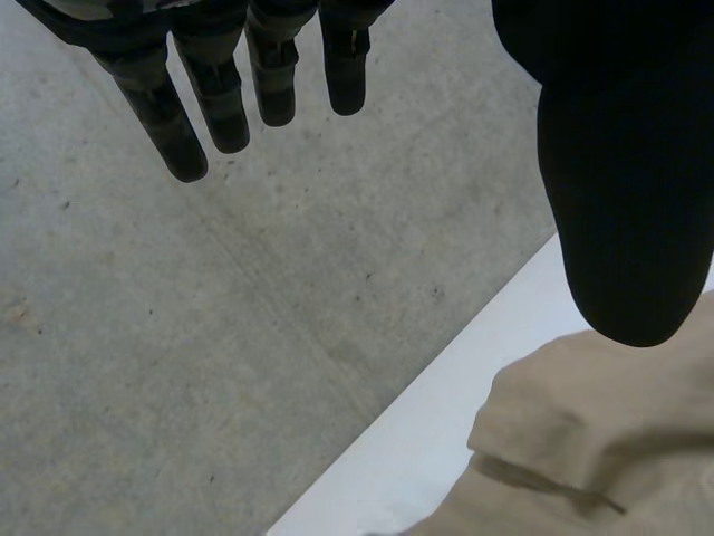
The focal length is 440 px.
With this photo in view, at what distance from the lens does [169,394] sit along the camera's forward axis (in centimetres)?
55.9

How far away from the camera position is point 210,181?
0.624 m

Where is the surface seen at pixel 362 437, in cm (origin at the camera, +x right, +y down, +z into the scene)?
(0.6, 23.5, 62.1)

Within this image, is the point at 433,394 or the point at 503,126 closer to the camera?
the point at 433,394

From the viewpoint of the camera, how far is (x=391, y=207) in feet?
2.344

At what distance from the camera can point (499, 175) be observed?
80.2cm

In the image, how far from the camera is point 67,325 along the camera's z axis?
53.4 centimetres

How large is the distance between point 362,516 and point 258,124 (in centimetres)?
54.3

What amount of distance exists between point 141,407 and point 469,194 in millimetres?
603

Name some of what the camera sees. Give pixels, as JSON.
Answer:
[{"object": "garment", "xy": [580, 448]}]

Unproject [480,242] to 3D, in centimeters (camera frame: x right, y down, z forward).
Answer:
(21.3, -5.0, 76.2)

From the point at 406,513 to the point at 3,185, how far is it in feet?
1.965

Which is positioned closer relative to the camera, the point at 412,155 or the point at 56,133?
the point at 56,133

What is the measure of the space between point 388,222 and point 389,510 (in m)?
0.424

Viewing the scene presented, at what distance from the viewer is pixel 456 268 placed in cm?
73.7

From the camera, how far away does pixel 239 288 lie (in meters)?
0.611

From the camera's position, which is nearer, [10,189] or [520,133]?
[10,189]

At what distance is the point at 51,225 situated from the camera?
547 millimetres
